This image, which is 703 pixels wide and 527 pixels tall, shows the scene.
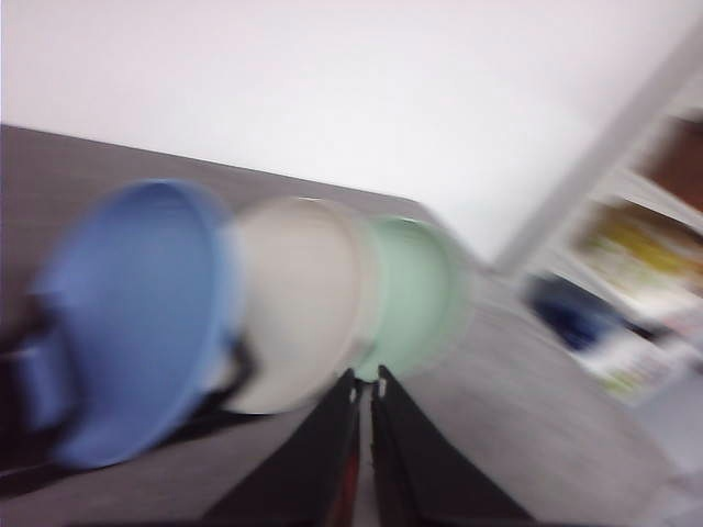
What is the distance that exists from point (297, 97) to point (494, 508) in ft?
2.77

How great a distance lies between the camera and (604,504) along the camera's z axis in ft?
2.09

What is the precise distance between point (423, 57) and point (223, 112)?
15.34 inches

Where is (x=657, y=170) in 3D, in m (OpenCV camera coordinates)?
(0.873, -0.275, 1.502)

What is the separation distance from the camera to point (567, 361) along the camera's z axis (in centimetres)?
91.8

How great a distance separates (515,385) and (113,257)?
1.930 ft

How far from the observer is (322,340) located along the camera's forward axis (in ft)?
1.50

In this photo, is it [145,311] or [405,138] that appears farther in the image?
[405,138]

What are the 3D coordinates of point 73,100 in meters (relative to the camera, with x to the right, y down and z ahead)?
(-0.383, -0.212, 0.656)

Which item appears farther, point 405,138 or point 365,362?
point 405,138

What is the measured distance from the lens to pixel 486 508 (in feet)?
0.23

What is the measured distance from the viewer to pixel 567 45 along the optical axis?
3.665ft

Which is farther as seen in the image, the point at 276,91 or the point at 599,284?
the point at 599,284

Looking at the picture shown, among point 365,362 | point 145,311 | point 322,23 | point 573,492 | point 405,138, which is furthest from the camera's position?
point 405,138

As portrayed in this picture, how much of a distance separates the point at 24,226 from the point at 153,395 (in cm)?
28.4

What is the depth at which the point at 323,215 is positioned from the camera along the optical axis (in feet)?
1.60

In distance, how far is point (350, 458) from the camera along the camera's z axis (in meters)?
0.09

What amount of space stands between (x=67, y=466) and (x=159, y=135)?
535 mm

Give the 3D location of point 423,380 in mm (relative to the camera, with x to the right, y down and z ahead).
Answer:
(76, 154, 652)

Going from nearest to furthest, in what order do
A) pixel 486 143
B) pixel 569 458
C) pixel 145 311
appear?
pixel 145 311 < pixel 569 458 < pixel 486 143

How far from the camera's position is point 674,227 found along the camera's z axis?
59.33 inches

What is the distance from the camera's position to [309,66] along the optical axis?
814mm

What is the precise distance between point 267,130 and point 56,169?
1.113ft
